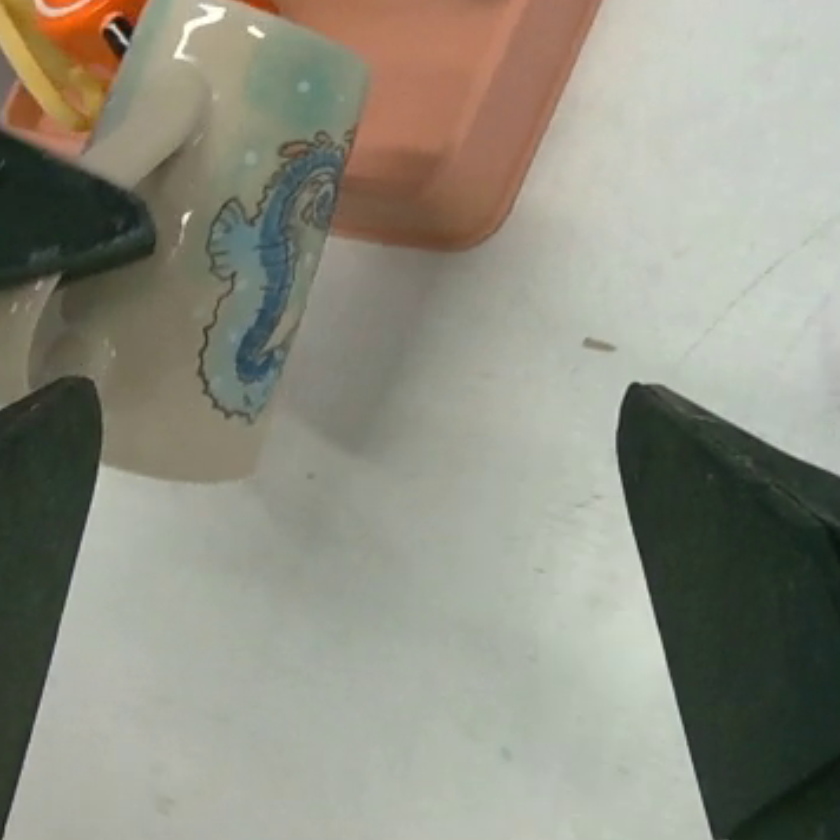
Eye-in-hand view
Q: Say someone nudges the cream mug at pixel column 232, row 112 straight away from the middle of the picture. Would it slide right or left?
A: left
Q: If you covered the right half of this photo with your hand, would most of the cream mug still be visible?
A: yes
